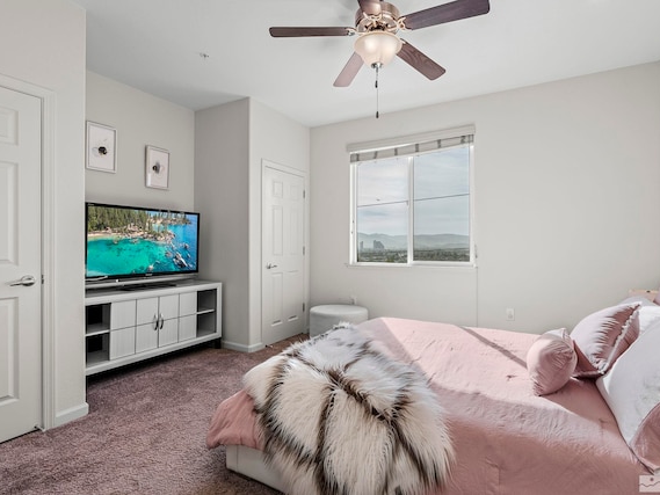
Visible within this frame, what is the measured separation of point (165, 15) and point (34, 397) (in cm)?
263

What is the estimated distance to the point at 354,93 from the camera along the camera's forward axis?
11.8 ft

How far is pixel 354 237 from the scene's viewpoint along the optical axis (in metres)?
4.51

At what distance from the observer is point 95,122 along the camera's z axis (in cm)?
325

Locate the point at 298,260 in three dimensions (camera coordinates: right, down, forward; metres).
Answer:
(-0.40, 0.16, 4.52)

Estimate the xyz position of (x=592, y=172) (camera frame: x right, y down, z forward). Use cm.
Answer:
(243, -70, 315)

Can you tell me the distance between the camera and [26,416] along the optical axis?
7.03 feet

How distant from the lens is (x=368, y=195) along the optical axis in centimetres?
447

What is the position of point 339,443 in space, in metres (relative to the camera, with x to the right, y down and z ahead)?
(0.04, 0.73, 1.29)

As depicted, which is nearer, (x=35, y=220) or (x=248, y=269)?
(x=35, y=220)

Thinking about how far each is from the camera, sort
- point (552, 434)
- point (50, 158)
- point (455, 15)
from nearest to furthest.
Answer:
point (552, 434) < point (455, 15) < point (50, 158)

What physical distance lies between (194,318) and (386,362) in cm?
256

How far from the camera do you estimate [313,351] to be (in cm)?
179

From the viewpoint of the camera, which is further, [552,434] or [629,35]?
[629,35]

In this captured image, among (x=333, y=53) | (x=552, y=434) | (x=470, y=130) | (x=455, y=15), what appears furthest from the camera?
(x=470, y=130)

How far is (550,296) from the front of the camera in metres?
3.32

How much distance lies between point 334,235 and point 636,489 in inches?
147

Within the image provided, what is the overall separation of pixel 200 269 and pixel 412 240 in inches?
100

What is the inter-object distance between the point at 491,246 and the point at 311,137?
2.69 metres

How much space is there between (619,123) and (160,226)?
440 centimetres

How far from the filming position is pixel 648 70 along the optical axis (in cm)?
292

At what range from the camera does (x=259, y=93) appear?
3.63 metres

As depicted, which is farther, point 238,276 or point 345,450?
point 238,276
